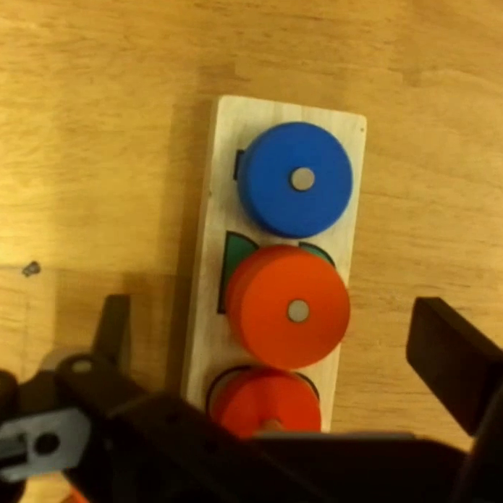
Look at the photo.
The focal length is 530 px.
**Question:** Please report the distance between the lens and the pale wooden board @ (246, 114).
**Answer:** Roughly 0.166 metres

**Question:** Find the distance between the orange disc @ (288, 302) and the camera.
**Answer:** Roughly 0.153 metres

**Question:** Wider than 0.02 metres? I mean the blue disc @ (294, 212).
**Answer:** Yes

**Question:** Determine whether the orange disc @ (288, 302) is narrower than 0.022 metres.
**Answer:** No

